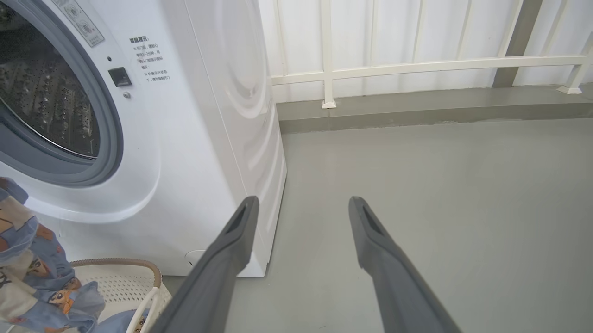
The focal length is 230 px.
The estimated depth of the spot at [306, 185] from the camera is 76.6cm.
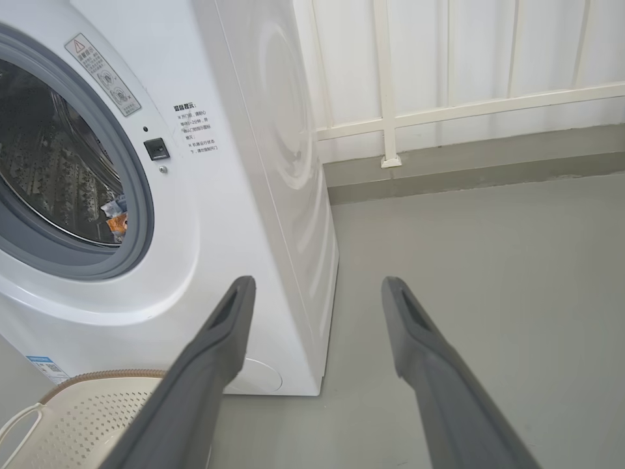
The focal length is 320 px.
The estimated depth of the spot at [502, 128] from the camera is 113.7cm.
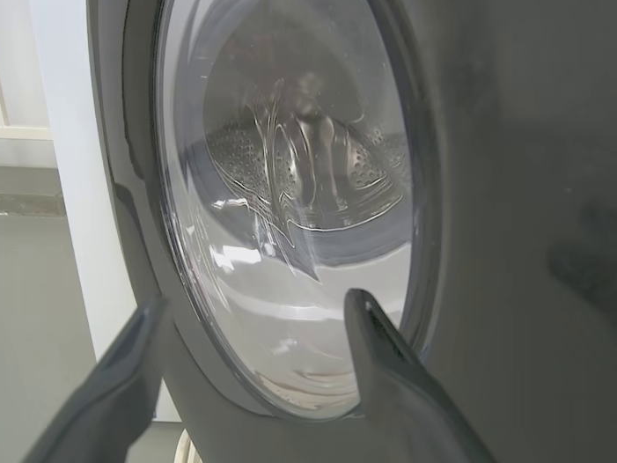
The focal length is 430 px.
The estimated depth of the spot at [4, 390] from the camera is 66.2cm.
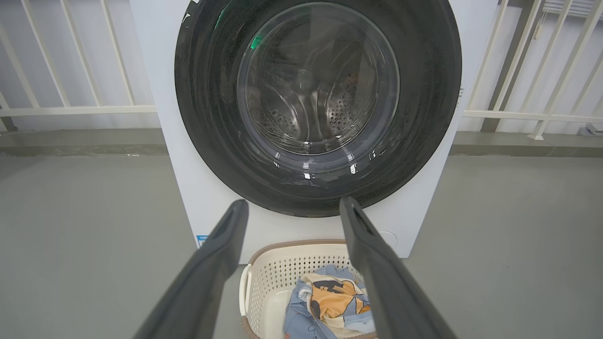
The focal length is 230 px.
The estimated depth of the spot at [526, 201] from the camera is 94.5cm.
